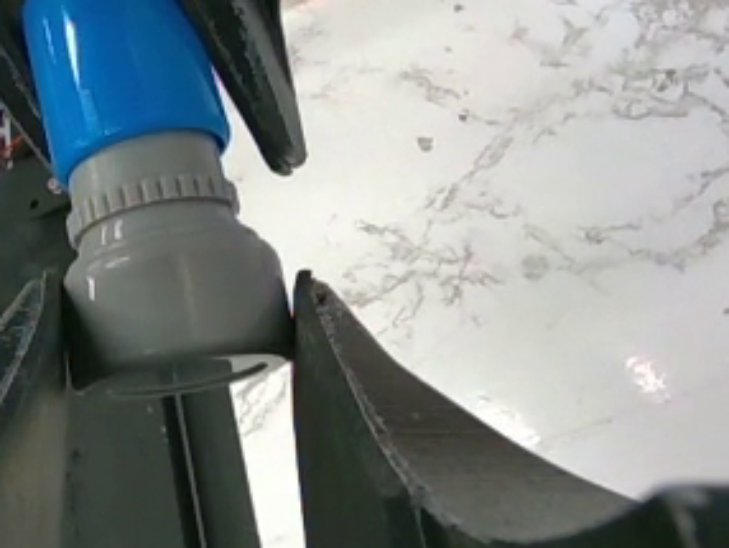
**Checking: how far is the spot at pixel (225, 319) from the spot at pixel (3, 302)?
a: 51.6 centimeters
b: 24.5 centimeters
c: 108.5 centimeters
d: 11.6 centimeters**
a

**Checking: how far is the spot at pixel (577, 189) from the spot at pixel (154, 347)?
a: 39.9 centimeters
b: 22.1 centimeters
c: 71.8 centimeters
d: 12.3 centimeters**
a

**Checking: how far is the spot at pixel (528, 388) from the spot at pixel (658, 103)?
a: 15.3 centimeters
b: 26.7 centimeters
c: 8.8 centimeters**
a

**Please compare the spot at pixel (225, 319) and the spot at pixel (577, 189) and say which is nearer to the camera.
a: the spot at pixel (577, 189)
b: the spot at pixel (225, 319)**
b

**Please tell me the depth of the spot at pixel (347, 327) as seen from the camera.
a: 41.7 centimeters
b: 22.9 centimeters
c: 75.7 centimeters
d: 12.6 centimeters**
d

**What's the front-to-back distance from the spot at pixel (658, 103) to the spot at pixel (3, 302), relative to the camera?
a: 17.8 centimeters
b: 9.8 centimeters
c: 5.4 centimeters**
b

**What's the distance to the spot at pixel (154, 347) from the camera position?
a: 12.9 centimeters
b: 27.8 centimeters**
a

